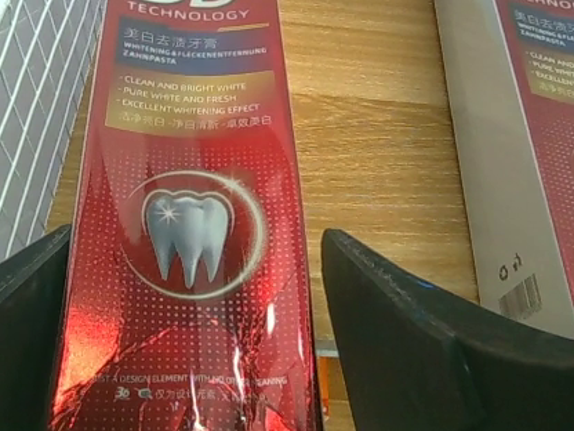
Question: Tell me the distance from the viewpoint to the red carton located at (185, 368).
[A] 22.3 centimetres
[B] 5.2 centimetres
[C] 10.8 centimetres
[D] 46.2 centimetres
Answer: [C] 10.8 centimetres

Question: How far must I translate sideways so my jaws align with the red carton located at (185, 368)? (in centimeters)
Answer: 0.3 centimetres left

